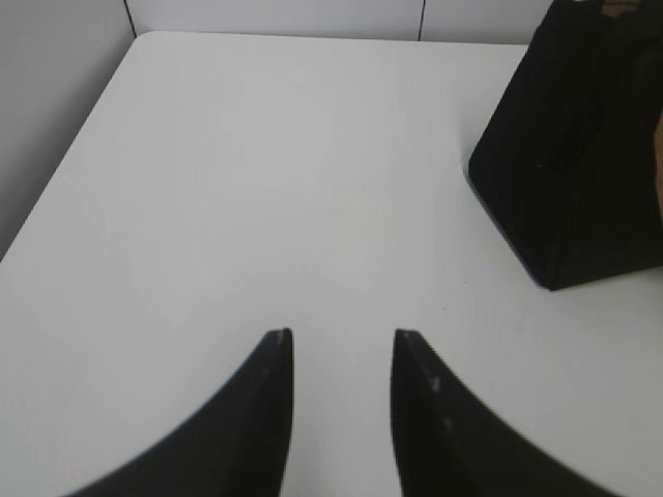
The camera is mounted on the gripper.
- Compare the depth of the spot at (x=605, y=201) and the spot at (x=488, y=146). Which is farther?
- the spot at (x=488, y=146)
- Depth estimate for the spot at (x=227, y=243), please. Answer in millimeters.
- 446 mm
- How far back from the lens is the spot at (x=220, y=44)? Answer in millimeters.
- 648 mm
- Nearer to camera: the spot at (x=252, y=370), or the spot at (x=535, y=224)?
- the spot at (x=252, y=370)
- What distance is the spot at (x=169, y=343) from the camera at? Answer in millimeters.
- 384 mm
- What is the distance between the spot at (x=220, y=44) and the spot at (x=488, y=146), measured point to point? Answer in millimeters.
- 377 mm
